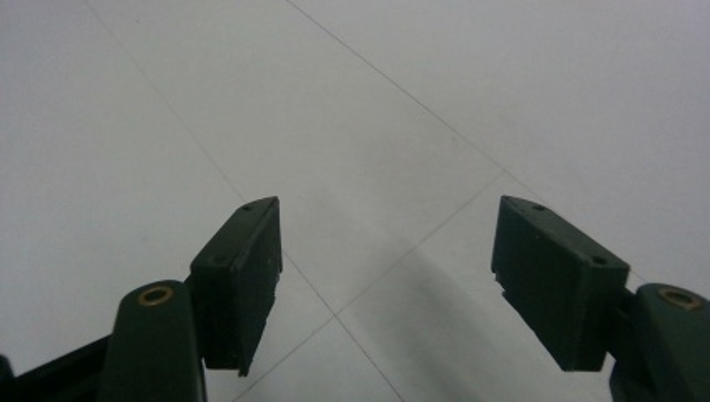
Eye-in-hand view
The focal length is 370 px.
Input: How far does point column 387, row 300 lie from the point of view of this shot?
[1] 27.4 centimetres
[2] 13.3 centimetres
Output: 2
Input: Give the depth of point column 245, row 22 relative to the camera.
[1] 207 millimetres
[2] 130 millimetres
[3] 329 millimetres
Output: 1
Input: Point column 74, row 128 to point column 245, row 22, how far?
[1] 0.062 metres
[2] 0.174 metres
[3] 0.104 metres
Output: 3
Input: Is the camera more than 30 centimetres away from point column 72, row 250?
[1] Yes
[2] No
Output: 2
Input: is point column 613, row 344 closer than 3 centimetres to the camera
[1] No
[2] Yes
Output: 1
